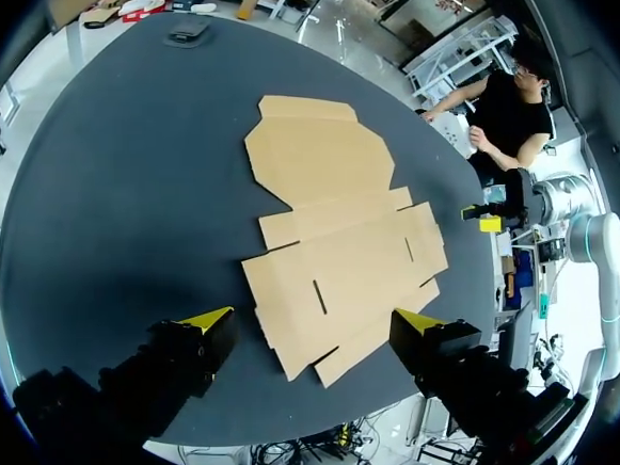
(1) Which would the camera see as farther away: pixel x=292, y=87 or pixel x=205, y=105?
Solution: pixel x=292, y=87
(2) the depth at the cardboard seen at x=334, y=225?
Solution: 289 millimetres
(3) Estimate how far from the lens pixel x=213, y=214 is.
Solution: 220 millimetres
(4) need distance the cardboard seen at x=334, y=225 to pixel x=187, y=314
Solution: 203 millimetres
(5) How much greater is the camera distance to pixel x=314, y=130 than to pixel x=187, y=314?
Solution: 128 millimetres
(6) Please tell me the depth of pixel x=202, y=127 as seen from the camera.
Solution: 230 millimetres
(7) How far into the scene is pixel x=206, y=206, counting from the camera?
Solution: 218 millimetres
